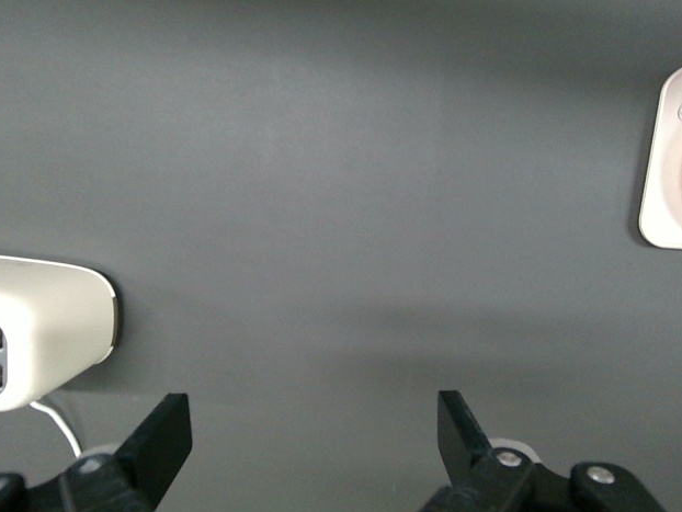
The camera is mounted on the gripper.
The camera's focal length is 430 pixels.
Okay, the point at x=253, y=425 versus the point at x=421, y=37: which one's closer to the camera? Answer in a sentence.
Between the point at x=253, y=425 and the point at x=421, y=37, the one closer to the camera is the point at x=421, y=37.
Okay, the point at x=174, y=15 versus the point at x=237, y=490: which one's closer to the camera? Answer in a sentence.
Between the point at x=174, y=15 and the point at x=237, y=490, the one closer to the camera is the point at x=174, y=15.
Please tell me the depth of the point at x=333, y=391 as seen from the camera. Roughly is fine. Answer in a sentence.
The distance between the lens and the point at x=333, y=391 is 0.59 m.
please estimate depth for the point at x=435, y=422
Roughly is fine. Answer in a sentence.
From the viewpoint of this photo, the point at x=435, y=422 is 0.59 m away.
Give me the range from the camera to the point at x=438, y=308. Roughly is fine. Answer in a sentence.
In this image, the depth of the point at x=438, y=308 is roughly 0.56 m.
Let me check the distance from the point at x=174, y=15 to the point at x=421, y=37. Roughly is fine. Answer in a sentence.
The distance of the point at x=174, y=15 from the point at x=421, y=37 is about 0.30 m.
